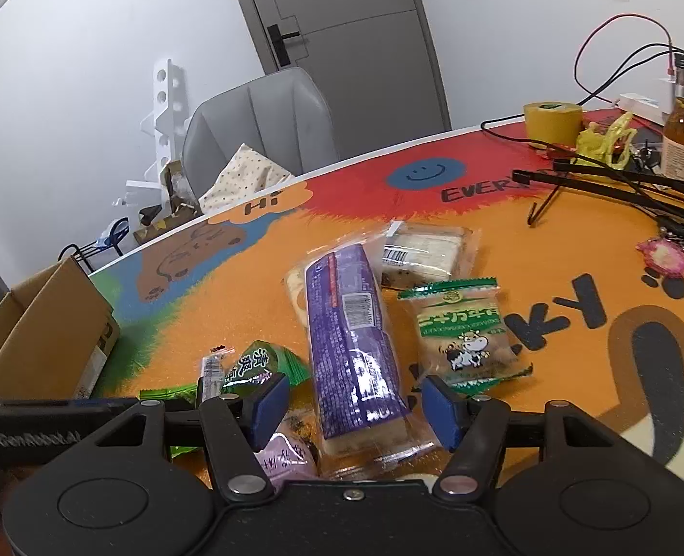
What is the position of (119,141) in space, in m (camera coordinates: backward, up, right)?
(-1.693, 0.796, -1.283)

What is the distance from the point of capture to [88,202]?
6.071 feet

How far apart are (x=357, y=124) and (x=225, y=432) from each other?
2.02m

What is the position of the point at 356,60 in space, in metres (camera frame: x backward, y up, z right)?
(-1.671, 1.155, 0.065)

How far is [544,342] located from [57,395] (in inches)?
14.24

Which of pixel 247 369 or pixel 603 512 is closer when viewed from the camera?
pixel 603 512

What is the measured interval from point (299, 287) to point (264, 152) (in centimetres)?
91.8

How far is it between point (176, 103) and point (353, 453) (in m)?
2.01

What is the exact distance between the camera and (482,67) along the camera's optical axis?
123.7 centimetres

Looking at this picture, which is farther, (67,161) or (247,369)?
(67,161)

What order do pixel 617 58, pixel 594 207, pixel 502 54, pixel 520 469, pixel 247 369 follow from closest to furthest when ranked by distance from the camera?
pixel 520 469 < pixel 247 369 < pixel 594 207 < pixel 617 58 < pixel 502 54

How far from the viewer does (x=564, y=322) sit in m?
0.19

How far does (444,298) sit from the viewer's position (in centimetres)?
20.8

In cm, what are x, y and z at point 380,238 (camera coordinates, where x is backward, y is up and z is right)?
(-26.8, 2.9, 2.8)

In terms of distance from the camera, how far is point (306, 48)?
160.5 centimetres

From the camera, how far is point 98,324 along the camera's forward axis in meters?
0.29

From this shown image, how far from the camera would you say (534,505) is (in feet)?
0.15

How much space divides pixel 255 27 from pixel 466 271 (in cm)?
187.2

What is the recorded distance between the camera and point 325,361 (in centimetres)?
18.1

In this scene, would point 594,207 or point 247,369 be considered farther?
point 594,207

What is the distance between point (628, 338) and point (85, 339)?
1.390ft

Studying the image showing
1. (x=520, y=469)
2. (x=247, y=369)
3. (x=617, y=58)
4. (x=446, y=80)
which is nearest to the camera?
(x=520, y=469)

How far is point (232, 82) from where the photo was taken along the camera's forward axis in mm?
1653
